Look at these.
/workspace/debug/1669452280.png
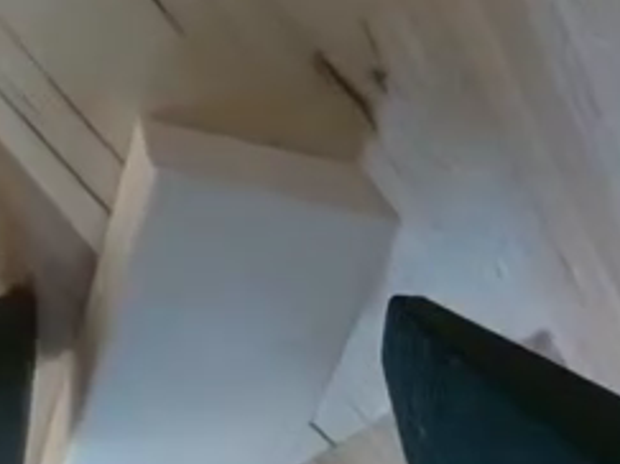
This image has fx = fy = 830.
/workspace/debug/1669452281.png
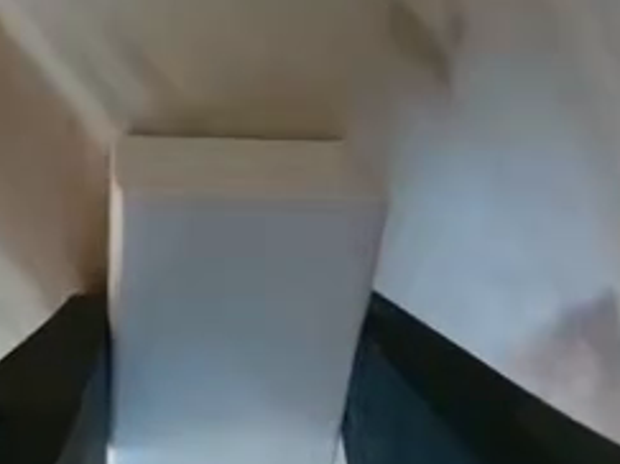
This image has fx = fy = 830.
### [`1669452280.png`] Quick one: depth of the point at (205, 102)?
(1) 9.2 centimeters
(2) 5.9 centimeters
(1)

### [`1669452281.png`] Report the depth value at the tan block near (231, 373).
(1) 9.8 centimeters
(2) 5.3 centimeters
(1)

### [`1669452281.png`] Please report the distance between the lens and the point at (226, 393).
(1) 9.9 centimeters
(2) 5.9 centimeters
(1)

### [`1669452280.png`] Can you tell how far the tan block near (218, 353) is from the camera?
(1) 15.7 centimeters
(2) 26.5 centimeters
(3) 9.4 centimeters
(3)

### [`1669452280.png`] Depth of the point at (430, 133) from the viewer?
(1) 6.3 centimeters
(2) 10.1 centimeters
(2)

